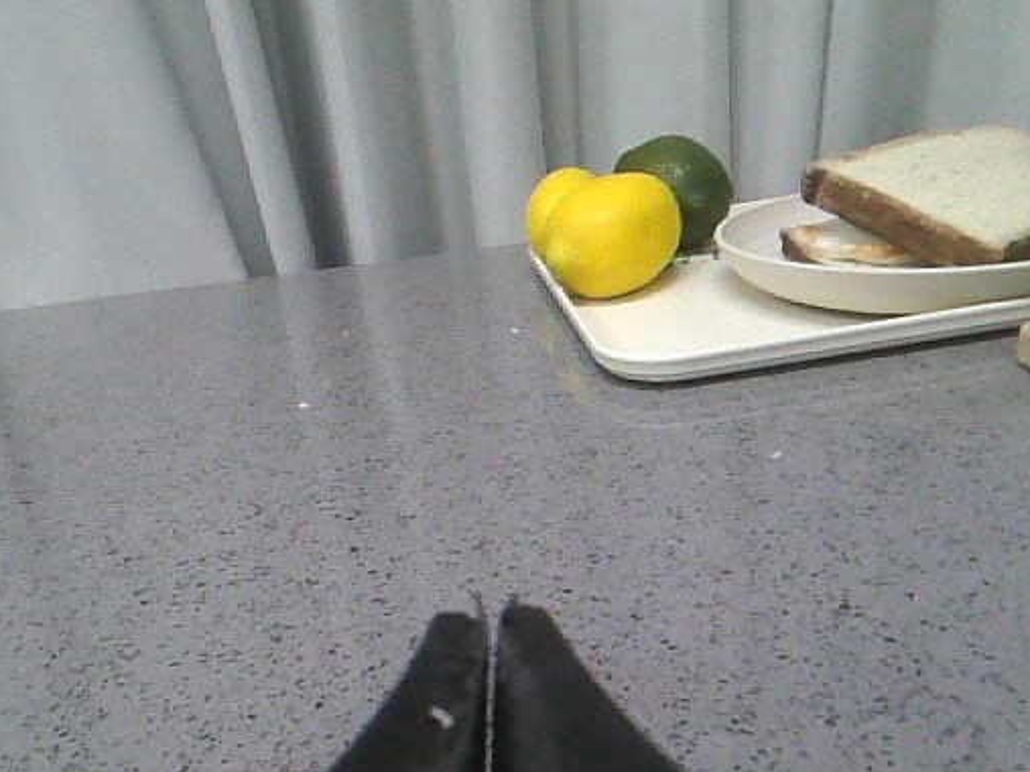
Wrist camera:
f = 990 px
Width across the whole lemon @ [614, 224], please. Just about 7.3 cm.
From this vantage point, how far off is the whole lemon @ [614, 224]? Close to 50.8 cm.
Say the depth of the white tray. 48.4 cm.
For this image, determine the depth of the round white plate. The camera is 55.6 cm from the round white plate.
